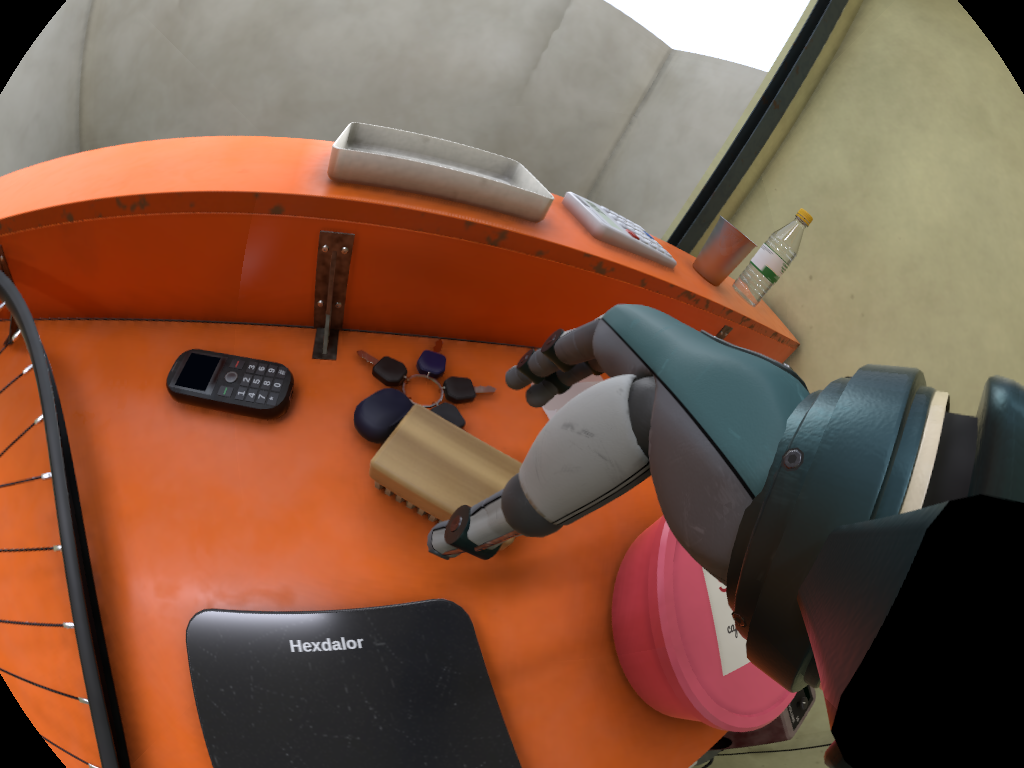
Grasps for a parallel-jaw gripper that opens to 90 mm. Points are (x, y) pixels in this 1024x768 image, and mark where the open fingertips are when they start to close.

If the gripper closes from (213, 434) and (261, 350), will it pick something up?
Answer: Yes

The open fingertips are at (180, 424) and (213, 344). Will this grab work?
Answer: Yes

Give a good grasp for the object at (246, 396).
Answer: [[195, 426], [265, 355]]

